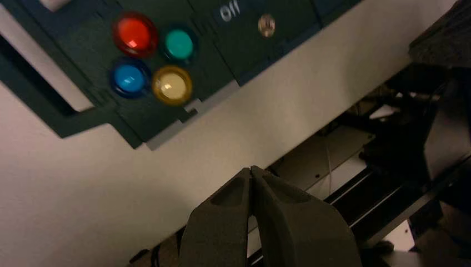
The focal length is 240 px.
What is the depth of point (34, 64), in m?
0.25
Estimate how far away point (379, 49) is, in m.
0.37
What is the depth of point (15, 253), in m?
0.29
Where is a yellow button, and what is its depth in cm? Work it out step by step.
Location: (172, 84)
Edge pixels: (170, 105), (174, 65)
Size in the image = √((174 − 170)² + (105 − 65)²) = 40 px
Actual size ≈ 3.3 cm
Distance from the camera = focal length × actual size ÷ size in the image = 240 × 3.3 ÷ 40 = 19.8 cm
